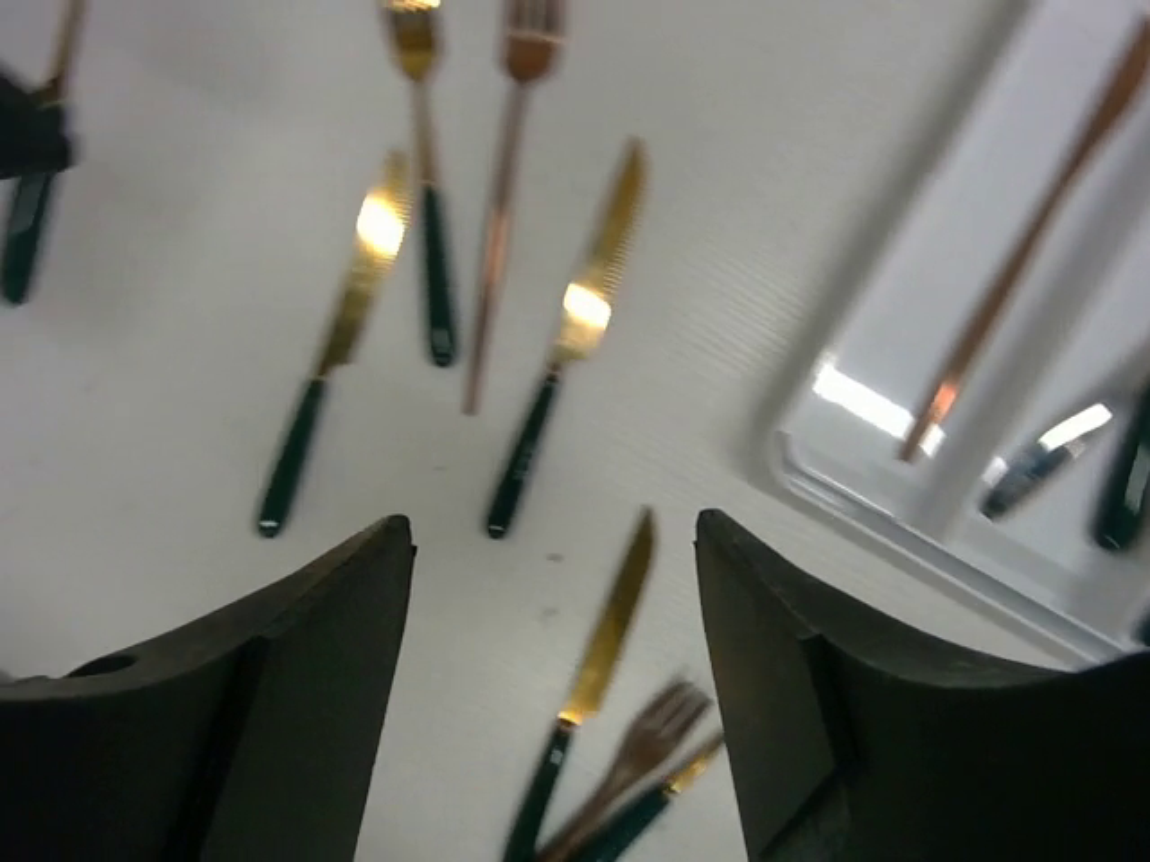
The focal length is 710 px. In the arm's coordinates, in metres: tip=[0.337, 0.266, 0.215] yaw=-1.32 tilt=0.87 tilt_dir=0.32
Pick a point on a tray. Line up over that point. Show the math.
Tray: at (1075, 322)
Spot straight below the gripper: (602, 474)
Error right in the picture ≈ 0.209 m
Error up in the picture ≈ 0.065 m
Picture right, in the arm's axes = (cos(yaw), sin(yaw)) = (cos(-1.32), sin(-1.32)) = (0.248, -0.969)
Picture up, in the arm's axes = (-sin(yaw), cos(yaw)) = (0.969, 0.248)
Move = error right · picture right + error up · picture up = 0.209 · (0.248, -0.969) + 0.065 · (0.969, 0.248) = (0.115, -0.186) m
Goal = tip + move = (0.337, 0.266) + (0.115, -0.186) = (0.452, 0.080) m
Length of the move = √(0.115² + (-0.186)²) = 0.219 m
Lined up to begin with (within 0.02 m)? 0.219 ≥ 0.02, so no
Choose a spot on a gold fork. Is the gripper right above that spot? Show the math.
Gold fork: at (521, 63)
Spot straight below the gripper: (602, 474)
Error right in the picture ≈ -0.033 m
Error up in the picture ≈ 0.189 m
Picture right, in the arm's axes = (cos(yaw), sin(yaw)) = (cos(-1.32), sin(-1.32)) = (0.248, -0.969)
Picture up, in the arm's axes = (-sin(yaw), cos(yaw)) = (0.969, 0.248)
Move = error right · picture right + error up · picture up = -0.033 · (0.248, -0.969) + 0.189 · (0.969, 0.248) = (0.175, 0.079) m
Goal = tip + move = (0.337, 0.266) + (0.175, 0.079) = (0.512, 0.345) m
Length of the move = √(0.175² + 0.079²) = 0.192 m
Lined up (within 0.02 m)? 0.192 ≥ 0.02, so no
